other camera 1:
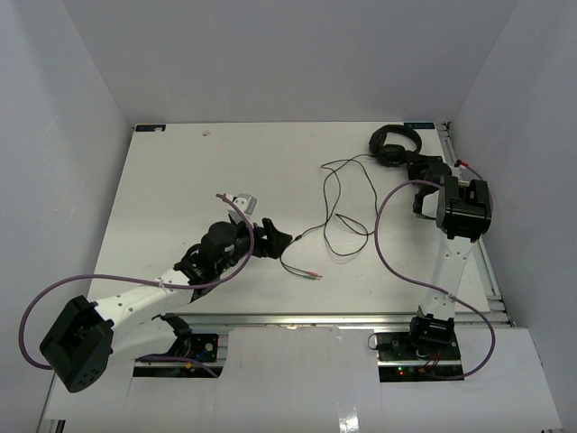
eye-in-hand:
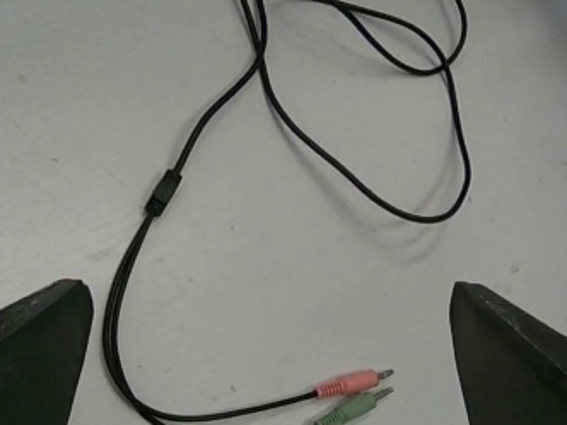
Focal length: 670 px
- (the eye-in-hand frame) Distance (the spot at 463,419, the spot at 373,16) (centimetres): 23.3
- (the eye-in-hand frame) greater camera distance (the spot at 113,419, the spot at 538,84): spot at 538,84
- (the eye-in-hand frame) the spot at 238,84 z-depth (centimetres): 33.4
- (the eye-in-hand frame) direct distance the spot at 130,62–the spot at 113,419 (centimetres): 15.9
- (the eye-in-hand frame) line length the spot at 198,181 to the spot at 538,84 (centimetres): 27.0
